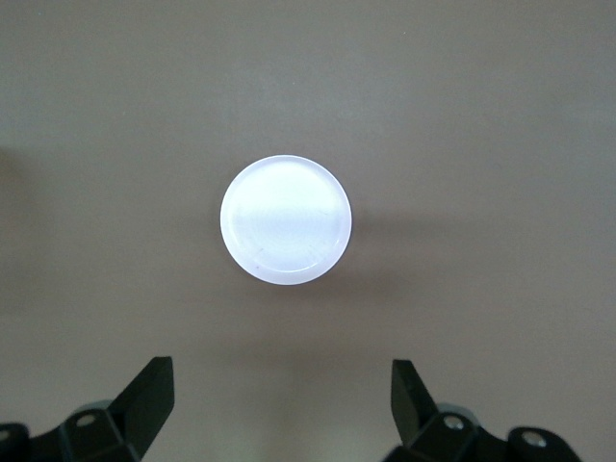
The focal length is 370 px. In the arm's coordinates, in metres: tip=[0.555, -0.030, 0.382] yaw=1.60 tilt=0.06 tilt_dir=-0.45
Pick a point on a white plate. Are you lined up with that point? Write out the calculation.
White plate: at (285, 211)
Spot straight below the gripper: (307, 228)
Error right in the picture ≈ -0.032 m
Error up in the picture ≈ 0.026 m
Picture right, in the arm's axes = (cos(yaw), sin(yaw)) = (cos(1.60), sin(1.60)) = (-0.029, 1.000)
Picture up, in the arm's axes = (-sin(yaw), cos(yaw)) = (-1.000, -0.029)
Move = error right · picture right + error up · picture up = -0.032 · (-0.029, 1.000) + 0.026 · (-1.000, -0.029) = (-0.025, -0.033) m
Target = tip + move = (0.555, -0.030) + (-0.025, -0.033) = (0.530, -0.063) m
Distance to move = √((-0.025)² + (-0.033)²) = 0.041 m
Lined up (within 0.02 m)? 0.041 ≥ 0.02, so no
